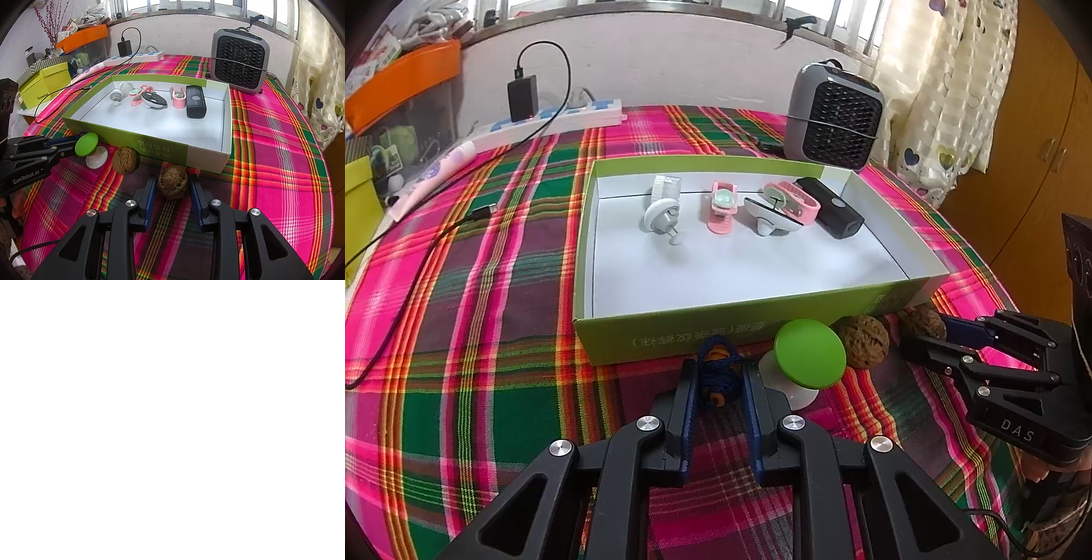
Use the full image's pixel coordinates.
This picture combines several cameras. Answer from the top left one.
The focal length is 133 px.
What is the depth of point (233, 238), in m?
0.05
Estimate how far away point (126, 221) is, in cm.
6.2
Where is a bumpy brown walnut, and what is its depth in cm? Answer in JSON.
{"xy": [173, 181], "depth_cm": 10.2}
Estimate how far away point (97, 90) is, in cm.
21.7
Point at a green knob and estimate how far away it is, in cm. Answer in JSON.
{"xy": [86, 143], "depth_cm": 12.7}
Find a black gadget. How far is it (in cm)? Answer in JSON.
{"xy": [195, 104], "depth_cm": 16.9}
